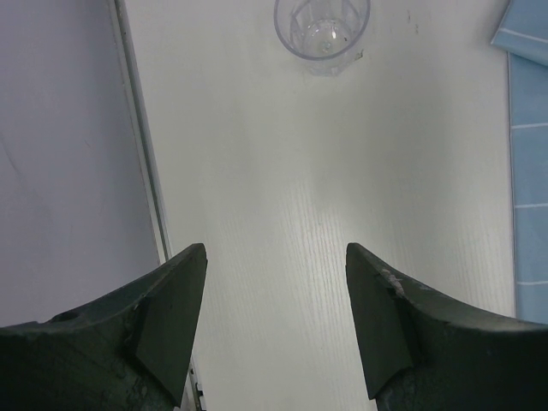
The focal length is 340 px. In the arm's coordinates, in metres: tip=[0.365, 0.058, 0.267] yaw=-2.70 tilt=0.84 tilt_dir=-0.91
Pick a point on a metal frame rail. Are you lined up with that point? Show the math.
Metal frame rail: pixel (148, 175)
Going straight down, the gripper lands at: (326, 207)
Error right in the picture ~ -0.246 m
Error up in the picture ~ 0.041 m
Picture right, in the arm's axes = (cos(yaw), sin(yaw)) = (cos(-2.70), sin(-2.70)) = (-0.904, -0.427)
Picture up, in the arm's axes = (-sin(yaw), cos(yaw)) = (0.427, -0.904)
Move = error right * picture right + error up * picture up = -0.246 * (-0.904, -0.427) + 0.041 * (0.427, -0.904) = (0.240, 0.068) m
New position = tip + move = (0.365, 0.058) + (0.240, 0.068) = (0.605, 0.126) m
Length of the move = sqrt(0.240**2 + 0.068**2) = 0.249 m
Lined up (within 0.02 m)? 0.249 >= 0.02, so no
